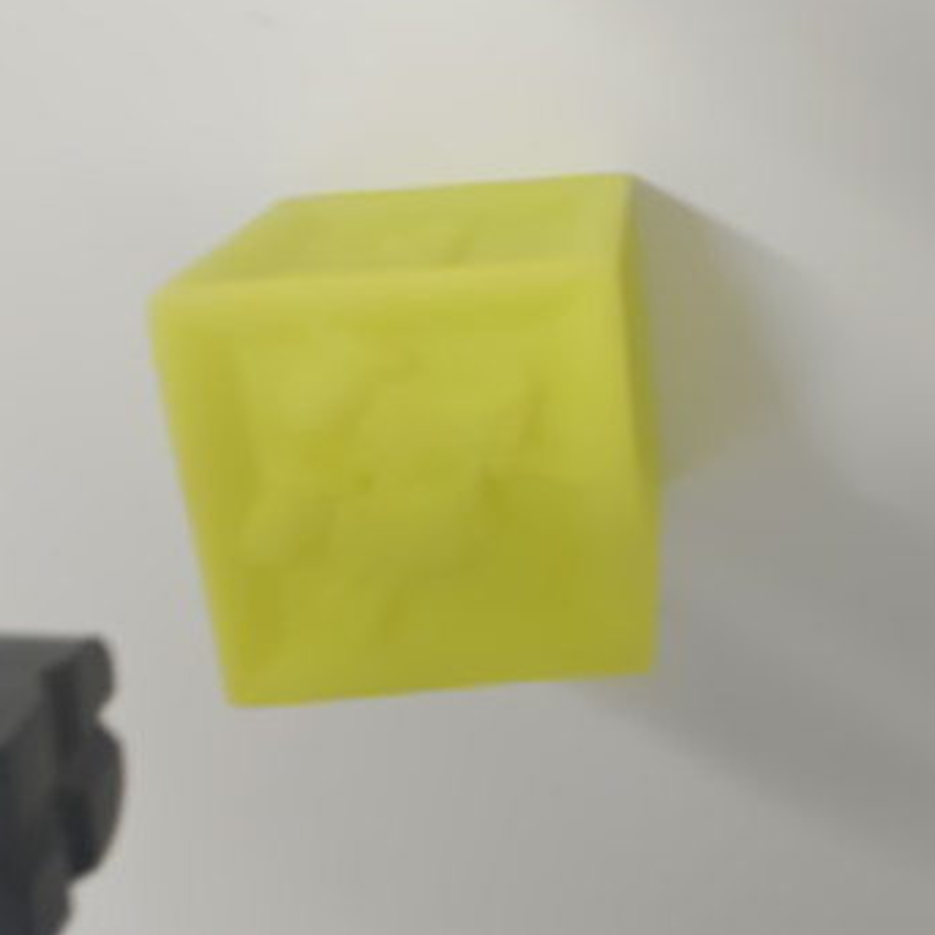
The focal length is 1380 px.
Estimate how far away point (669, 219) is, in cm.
21.1
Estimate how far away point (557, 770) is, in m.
0.24
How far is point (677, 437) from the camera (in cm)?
22.2
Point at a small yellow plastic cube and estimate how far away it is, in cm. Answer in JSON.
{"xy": [404, 377], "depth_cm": 16.4}
